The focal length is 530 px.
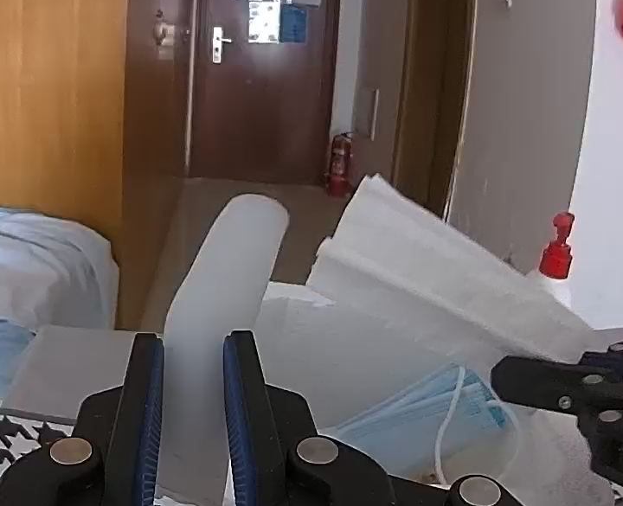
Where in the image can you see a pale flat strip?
(221, 291)

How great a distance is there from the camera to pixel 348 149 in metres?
3.76

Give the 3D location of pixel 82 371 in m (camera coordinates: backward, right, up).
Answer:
(-0.460, -0.210, -0.116)

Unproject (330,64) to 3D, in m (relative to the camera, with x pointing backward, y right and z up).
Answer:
(-3.682, 0.170, 1.343)

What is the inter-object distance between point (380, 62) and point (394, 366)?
3.16m

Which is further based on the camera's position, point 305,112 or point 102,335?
point 305,112

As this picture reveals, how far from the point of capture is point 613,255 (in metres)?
1.52

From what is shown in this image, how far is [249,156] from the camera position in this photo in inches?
151.31

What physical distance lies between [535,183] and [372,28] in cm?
211.9

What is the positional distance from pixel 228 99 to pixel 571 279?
2.82 metres

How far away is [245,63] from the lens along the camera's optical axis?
11.765 ft

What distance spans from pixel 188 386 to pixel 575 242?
159.5 cm

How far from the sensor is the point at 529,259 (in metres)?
1.64

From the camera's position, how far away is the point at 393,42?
2.93 m

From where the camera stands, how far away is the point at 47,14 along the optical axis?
1.12m

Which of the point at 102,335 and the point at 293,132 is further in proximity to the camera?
the point at 293,132

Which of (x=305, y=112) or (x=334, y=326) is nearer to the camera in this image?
(x=334, y=326)

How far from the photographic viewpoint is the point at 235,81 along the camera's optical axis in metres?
3.62
